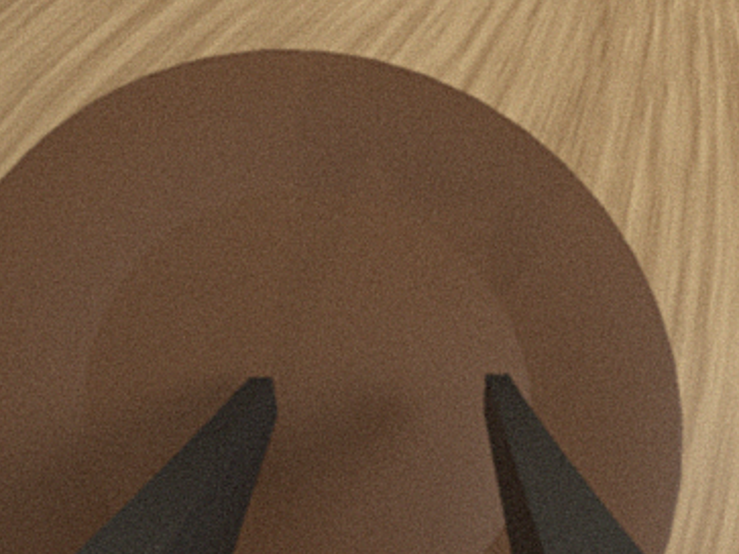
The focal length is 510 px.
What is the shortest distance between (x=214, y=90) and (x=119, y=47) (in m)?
0.063

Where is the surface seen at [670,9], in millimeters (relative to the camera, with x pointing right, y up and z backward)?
(210, 189, -283)

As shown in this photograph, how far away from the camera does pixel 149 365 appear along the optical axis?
0.134m

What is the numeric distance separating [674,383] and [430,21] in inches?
7.28

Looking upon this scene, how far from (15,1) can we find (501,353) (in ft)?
0.857

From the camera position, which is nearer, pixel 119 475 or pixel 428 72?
pixel 119 475

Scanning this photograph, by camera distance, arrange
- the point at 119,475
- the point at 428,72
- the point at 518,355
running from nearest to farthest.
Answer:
the point at 119,475
the point at 518,355
the point at 428,72

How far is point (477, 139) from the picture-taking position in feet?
0.563

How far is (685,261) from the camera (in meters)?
0.192

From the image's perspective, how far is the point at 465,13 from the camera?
0.224 metres

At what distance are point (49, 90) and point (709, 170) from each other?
30.7 centimetres

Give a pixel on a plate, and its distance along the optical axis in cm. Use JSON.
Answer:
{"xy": [367, 345], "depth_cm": 14.9}

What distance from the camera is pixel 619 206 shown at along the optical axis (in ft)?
0.640

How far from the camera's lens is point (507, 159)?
17.1cm

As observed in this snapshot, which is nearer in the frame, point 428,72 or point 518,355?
point 518,355

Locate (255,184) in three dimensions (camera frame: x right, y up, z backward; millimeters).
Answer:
(-37, 29, -161)

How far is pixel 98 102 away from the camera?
0.474 ft

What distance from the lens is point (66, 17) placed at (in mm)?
180
